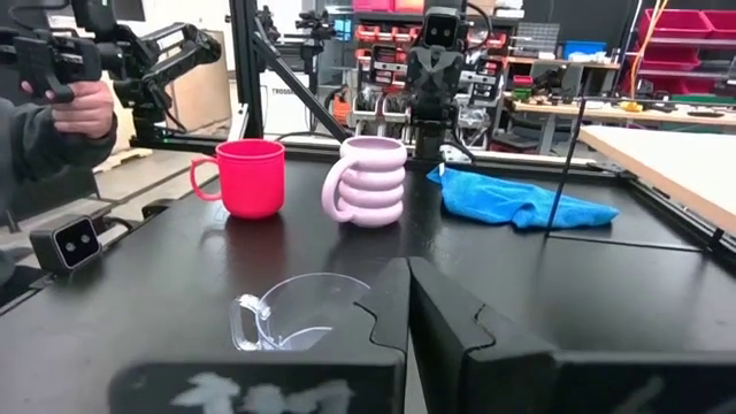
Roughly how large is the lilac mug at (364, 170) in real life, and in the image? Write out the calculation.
Actual span ≈ 12.3 cm
Edges: (360, 225), (367, 136)
Span in pixels = √((367 - 360)² + (225 - 136)²) = 89 px
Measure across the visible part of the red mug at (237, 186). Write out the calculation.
Actual span ≈ 10.8 cm
Edges: (237, 140), (237, 216)
Span in pixels = 216 - 140 = 76 px
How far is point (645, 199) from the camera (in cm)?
63.6
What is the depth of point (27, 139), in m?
0.492
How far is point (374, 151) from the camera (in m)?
0.455
